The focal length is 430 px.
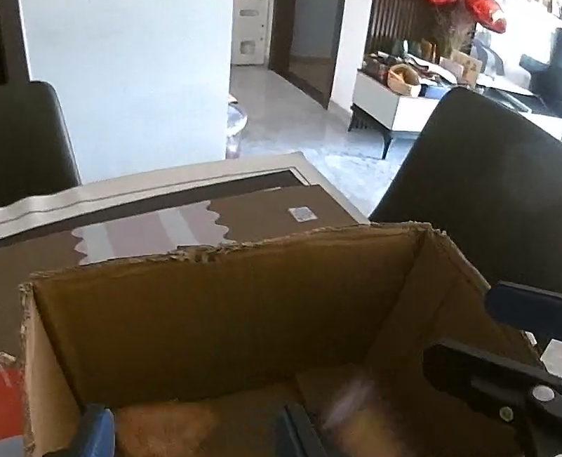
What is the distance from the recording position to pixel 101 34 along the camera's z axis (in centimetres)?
102.1

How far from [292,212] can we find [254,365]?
0.831 ft

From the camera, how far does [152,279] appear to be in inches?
7.64

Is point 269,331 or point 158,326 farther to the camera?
point 269,331

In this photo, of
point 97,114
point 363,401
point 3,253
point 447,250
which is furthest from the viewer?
point 97,114

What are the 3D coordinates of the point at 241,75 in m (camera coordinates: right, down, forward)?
(-0.261, -1.178, 3.161)

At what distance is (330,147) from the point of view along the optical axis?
2340 mm

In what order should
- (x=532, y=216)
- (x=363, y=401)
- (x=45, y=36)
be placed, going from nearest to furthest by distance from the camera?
(x=363, y=401) → (x=532, y=216) → (x=45, y=36)

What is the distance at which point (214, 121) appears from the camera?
4.467 ft

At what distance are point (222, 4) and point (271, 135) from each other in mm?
1223

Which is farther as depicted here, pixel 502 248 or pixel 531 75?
pixel 531 75

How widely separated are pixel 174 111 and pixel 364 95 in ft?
4.507

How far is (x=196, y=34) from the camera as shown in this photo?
1.157m

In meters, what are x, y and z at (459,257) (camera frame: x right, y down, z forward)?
(0.104, 0.013, 0.235)

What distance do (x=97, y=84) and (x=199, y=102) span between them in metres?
0.325

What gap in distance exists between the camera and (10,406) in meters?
0.253

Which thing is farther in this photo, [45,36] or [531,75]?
[531,75]

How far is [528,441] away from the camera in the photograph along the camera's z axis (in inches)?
3.49

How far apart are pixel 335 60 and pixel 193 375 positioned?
2.609m

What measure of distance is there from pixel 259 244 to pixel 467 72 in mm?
2585

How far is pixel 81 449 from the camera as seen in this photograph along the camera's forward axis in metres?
0.079

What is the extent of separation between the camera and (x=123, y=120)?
120.6 cm

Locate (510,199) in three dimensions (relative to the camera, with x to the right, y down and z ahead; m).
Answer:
(0.372, -0.060, 0.628)
